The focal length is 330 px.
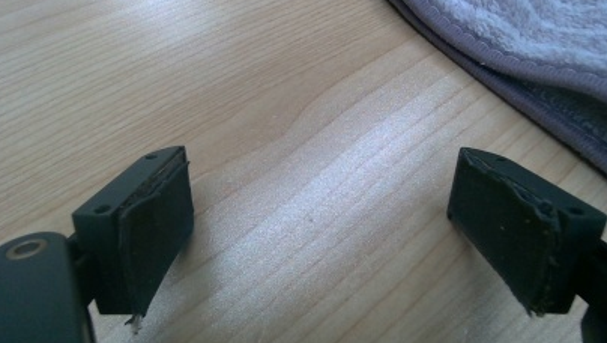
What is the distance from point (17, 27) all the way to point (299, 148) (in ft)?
0.43

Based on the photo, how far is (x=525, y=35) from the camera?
0.13 meters

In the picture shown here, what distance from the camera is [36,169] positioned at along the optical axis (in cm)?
10.8

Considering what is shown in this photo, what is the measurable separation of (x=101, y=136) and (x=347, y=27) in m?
0.11

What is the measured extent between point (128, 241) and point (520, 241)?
0.08 m

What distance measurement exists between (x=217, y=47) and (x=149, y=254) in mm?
95

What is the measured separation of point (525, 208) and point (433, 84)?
75 mm

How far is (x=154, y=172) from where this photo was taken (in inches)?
2.91

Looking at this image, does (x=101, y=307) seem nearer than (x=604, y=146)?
Yes

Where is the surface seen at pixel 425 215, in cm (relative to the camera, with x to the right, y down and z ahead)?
(4.0, 1.4, 10.6)

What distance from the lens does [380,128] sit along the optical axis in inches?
4.72

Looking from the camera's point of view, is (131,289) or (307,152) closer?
(131,289)

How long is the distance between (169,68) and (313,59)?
5.8 centimetres

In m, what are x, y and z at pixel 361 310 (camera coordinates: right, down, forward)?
(0.016, 0.040, 0.093)

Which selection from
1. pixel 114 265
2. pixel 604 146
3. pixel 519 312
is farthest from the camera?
pixel 604 146

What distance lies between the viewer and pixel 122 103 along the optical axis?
0.397 ft

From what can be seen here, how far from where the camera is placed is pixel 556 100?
123 mm

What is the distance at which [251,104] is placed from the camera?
0.401 ft

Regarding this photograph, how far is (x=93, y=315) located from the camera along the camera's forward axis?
0.270 feet

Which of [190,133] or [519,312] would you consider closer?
[519,312]

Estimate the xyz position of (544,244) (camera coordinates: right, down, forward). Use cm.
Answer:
(4.7, 1.4, 6.4)

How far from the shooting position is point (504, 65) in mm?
125

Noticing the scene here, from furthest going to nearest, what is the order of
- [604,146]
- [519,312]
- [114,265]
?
[604,146], [519,312], [114,265]
